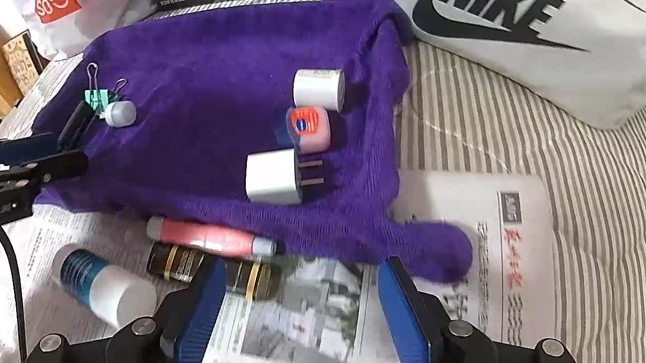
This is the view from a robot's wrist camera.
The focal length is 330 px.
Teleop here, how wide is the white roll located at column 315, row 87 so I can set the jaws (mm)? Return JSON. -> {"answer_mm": 35}
